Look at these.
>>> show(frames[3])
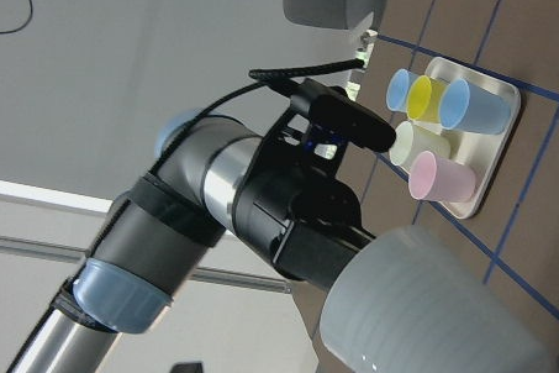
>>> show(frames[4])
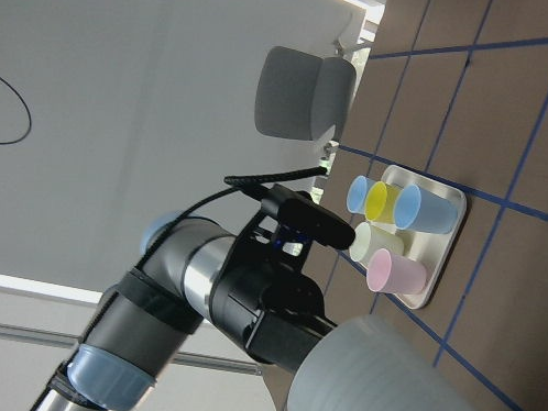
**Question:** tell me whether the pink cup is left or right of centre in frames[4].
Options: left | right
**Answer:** right

